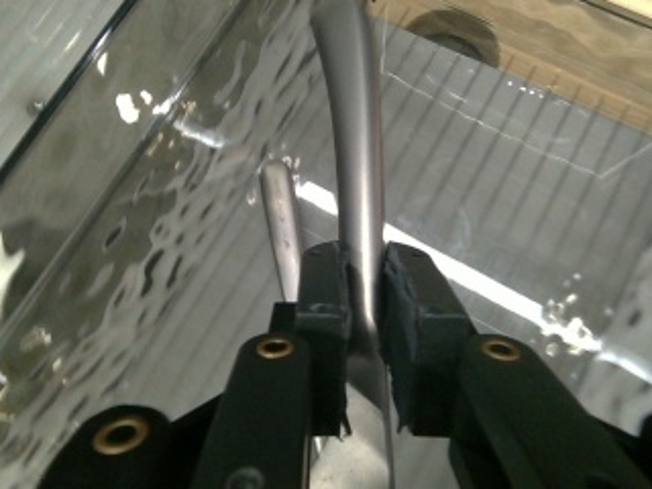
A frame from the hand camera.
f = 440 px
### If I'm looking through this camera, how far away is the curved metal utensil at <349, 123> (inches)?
Estimated at 3.2 inches.

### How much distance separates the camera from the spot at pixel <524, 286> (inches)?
The spot at pixel <524, 286> sits about 6.7 inches away.

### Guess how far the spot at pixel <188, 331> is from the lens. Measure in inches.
Its depth is about 6.8 inches.

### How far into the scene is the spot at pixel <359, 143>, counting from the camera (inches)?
3.3 inches, roughly.

